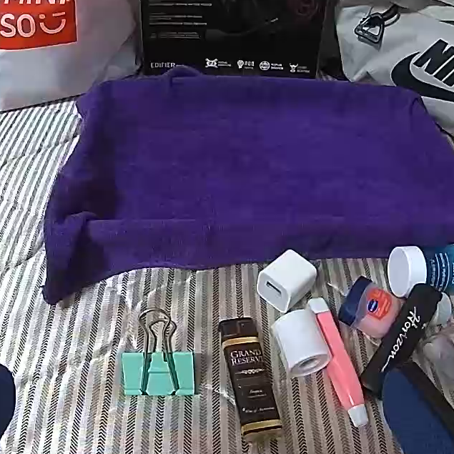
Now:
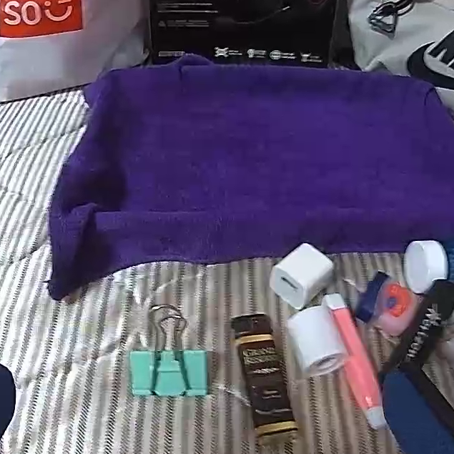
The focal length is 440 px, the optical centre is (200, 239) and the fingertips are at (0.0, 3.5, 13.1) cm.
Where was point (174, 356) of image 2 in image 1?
[163, 357]
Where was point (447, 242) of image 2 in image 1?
[429, 247]
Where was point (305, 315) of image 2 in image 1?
[289, 318]
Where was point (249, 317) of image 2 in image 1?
[235, 320]
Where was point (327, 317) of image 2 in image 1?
[311, 320]
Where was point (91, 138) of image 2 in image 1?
[84, 148]
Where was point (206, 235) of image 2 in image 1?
[197, 242]
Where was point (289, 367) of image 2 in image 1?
[274, 367]
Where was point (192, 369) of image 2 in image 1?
[181, 369]
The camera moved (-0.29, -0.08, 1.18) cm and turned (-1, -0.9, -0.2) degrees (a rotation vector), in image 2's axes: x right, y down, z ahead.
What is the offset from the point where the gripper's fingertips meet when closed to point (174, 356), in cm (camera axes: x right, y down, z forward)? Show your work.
In image 1: (163, 357)
Lens distortion: small
Corrected for the turn = (163, 357) rotated by (1, 0.9, 0.2) degrees = (170, 349)
Shift in y = 349 - 356 = -7 px, too small to triangulate
Depth ≈ 23.6 cm
Right of the camera = (x - centre x) · depth / focal length = (174 - 200) · 23.6 / 440 = -1.4 cm
Down from the camera = (y - centre y) · depth / focal length = (356 - 239) · 23.6 / 440 = 6.3 cm
Offset = (right, down, depth) - fingertips = (-1.4, 6.3, 23.6) - (0.0, 3.5, 13.1) = (-1.4, 2.8, 10.5) cm
Between the fingers? no
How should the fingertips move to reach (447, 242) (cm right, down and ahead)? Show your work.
In image 1: (429, 247)
Lens distortion: too large to triangulate
Depth ≈ 26.2 cm
Right of the camera ≈ 16.6 cm
Down from the camera ≈ 0.1 cm
Offset = (right, down, depth) - fingertips = (16.6, 0.1, 26.2) - (0.0, 3.5, 13.1) = (16.6, -3.4, 13.1) cm
Between the fingers? no
